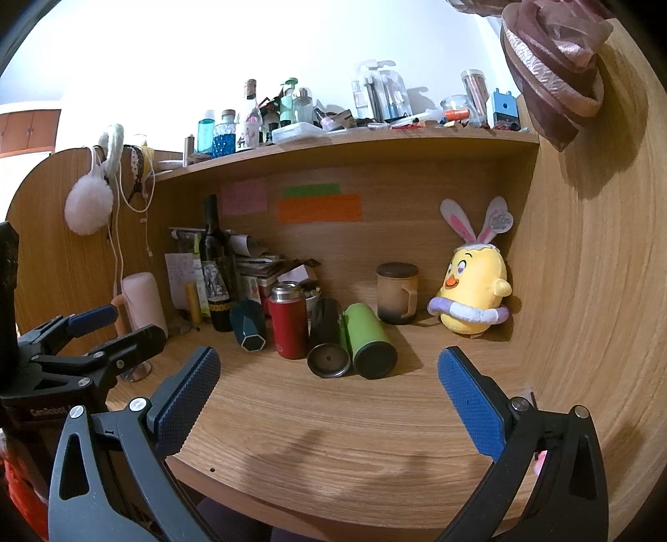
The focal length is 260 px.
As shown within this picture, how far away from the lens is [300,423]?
0.939 ft

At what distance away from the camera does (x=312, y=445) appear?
0.821ft

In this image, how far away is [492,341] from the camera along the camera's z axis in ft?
1.373

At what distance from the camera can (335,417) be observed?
29.4 centimetres

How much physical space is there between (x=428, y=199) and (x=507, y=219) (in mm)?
185

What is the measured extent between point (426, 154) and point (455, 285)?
0.840 ft

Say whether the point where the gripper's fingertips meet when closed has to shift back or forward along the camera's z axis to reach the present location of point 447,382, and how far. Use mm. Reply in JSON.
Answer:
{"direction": "back", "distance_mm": 31}

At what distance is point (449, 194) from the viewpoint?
50.7 cm

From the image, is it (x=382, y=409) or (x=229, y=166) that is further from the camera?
(x=229, y=166)

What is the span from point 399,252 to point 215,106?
27.40 inches

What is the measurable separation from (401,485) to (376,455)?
5.1cm

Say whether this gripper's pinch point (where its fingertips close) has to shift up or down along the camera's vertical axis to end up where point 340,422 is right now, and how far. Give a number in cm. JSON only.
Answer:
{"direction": "down", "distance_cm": 14.5}

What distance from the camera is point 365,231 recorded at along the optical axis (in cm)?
58.8

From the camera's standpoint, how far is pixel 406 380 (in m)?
0.358

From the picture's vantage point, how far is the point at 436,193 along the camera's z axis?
51.6cm

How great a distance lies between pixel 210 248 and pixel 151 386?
0.299 m

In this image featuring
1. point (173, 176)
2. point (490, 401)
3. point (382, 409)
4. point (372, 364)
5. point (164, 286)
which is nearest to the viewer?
point (490, 401)

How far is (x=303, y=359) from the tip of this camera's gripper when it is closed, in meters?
0.328

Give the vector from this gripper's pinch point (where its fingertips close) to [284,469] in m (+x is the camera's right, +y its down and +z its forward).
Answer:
(-0.048, 0.168, 0.087)

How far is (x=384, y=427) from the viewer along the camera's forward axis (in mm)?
271

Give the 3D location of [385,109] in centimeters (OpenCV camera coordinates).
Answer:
(12.5, -36.1, 45.8)

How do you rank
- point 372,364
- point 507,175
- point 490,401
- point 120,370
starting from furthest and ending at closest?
1. point 507,175
2. point 372,364
3. point 120,370
4. point 490,401

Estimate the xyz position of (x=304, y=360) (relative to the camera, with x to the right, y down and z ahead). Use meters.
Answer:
(-0.040, 0.144, 0.432)

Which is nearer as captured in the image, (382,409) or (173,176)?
(382,409)

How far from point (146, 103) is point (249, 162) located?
83.1 cm

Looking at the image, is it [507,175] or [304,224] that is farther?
[304,224]

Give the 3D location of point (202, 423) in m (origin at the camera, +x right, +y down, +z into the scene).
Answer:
(-0.166, 0.195, 0.274)
